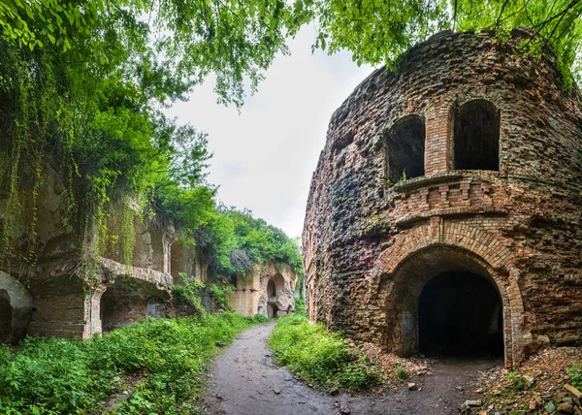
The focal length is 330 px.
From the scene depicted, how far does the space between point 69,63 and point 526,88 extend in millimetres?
9884

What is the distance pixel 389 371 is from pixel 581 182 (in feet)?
19.3

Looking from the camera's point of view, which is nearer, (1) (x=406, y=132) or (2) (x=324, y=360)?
(2) (x=324, y=360)

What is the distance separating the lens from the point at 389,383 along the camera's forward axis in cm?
655

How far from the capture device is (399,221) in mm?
7582

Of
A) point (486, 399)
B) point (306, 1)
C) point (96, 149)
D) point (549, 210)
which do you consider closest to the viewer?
point (306, 1)

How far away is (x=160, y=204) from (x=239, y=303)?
1144 cm

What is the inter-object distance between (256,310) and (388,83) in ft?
61.9

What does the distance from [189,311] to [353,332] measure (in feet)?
29.5

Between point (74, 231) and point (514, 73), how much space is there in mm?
11908

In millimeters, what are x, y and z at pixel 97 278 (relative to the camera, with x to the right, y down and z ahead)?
(-5553, 2046, 9430)

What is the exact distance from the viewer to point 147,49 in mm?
6820

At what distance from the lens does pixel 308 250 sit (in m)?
16.8

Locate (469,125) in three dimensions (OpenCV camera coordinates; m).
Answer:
(4.61, -2.11, 8.46)

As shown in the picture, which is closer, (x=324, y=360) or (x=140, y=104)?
(x=324, y=360)

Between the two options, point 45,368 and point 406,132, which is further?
point 406,132

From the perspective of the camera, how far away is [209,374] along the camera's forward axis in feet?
25.6

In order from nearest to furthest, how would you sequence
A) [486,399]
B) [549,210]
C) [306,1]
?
[306,1], [486,399], [549,210]

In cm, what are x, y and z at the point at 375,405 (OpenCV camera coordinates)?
(154, 361, 598)

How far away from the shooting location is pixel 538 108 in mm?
7422

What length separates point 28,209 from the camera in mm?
8875

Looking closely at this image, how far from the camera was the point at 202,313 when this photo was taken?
14.9 metres

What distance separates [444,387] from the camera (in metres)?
6.15
